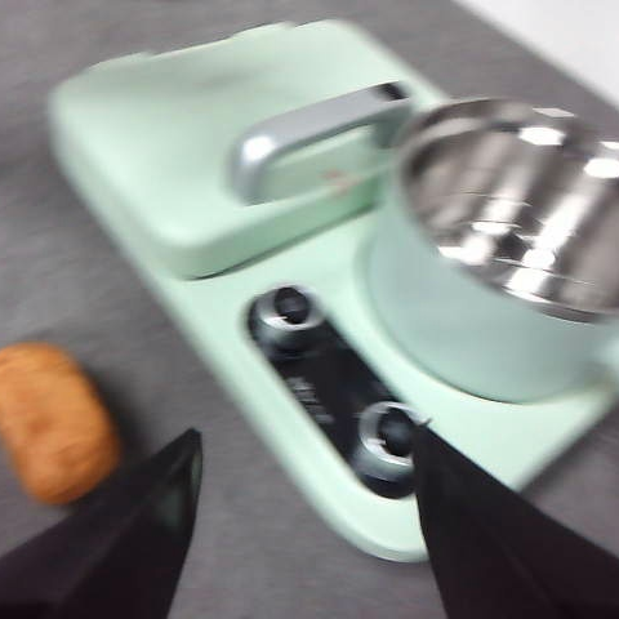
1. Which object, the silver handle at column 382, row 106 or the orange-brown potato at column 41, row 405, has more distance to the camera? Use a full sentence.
Of the silver handle at column 382, row 106 and the orange-brown potato at column 41, row 405, the more remote from the camera is the silver handle.
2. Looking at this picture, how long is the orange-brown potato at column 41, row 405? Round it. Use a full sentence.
Measured end to end, the orange-brown potato at column 41, row 405 is approximately 9 centimeters.
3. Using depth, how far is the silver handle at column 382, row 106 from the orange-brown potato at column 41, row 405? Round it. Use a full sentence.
Measured point to point, the silver handle at column 382, row 106 and the orange-brown potato at column 41, row 405 are 25 centimeters apart.
